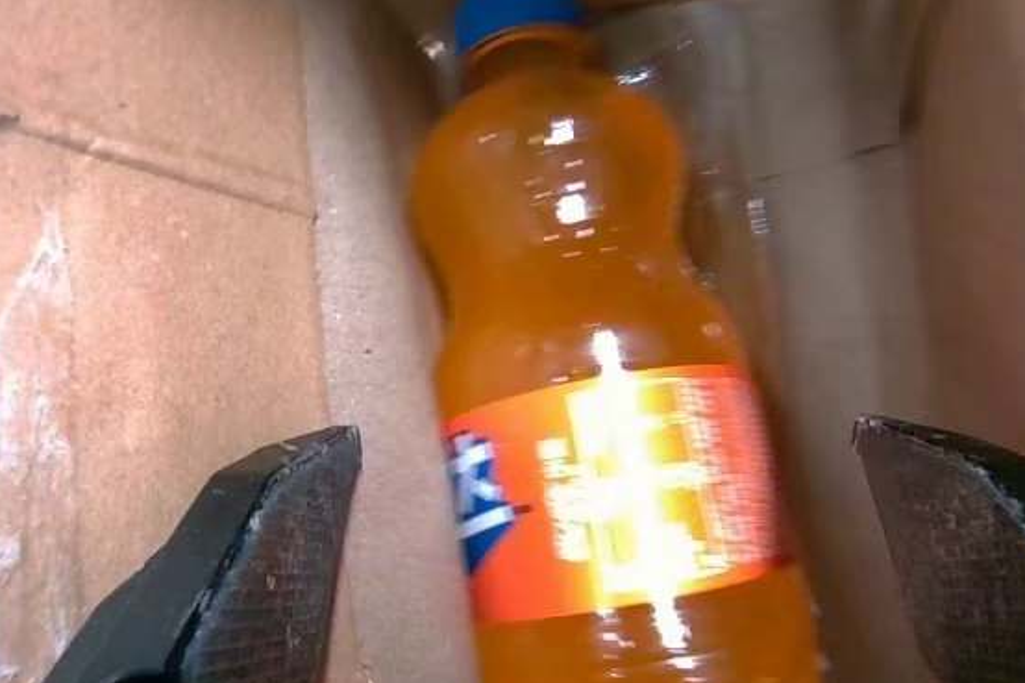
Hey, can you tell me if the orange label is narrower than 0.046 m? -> yes
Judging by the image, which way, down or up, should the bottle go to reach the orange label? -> up
